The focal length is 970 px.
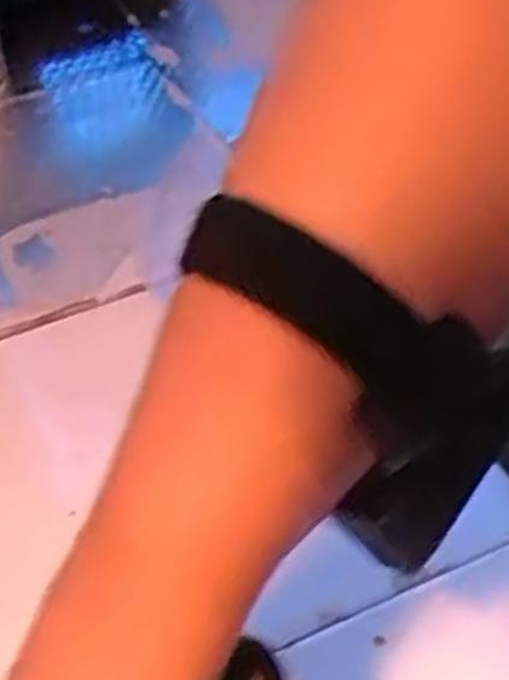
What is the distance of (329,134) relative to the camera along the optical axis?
23.7cm

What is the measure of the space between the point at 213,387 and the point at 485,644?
24.6 centimetres

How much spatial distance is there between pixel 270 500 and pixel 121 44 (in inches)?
25.25

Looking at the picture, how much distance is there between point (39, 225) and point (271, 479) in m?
0.444

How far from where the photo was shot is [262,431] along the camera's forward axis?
22.8cm

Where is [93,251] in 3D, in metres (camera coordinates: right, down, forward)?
(-0.100, -0.054, 0.615)

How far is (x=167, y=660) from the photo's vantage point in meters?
0.227

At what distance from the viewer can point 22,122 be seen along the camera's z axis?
0.752 meters

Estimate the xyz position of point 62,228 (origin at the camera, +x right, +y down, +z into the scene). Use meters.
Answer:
(-0.123, -0.070, 0.633)

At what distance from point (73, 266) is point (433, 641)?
1.063 ft

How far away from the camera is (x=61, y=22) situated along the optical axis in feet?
2.677

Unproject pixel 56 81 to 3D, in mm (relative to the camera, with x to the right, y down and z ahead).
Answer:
(-151, -194, 772)

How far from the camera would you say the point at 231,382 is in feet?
0.762

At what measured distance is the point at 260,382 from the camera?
0.228m

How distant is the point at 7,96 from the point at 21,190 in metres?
0.076

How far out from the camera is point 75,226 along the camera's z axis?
63.1cm

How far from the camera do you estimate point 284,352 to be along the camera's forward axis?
8.89 inches
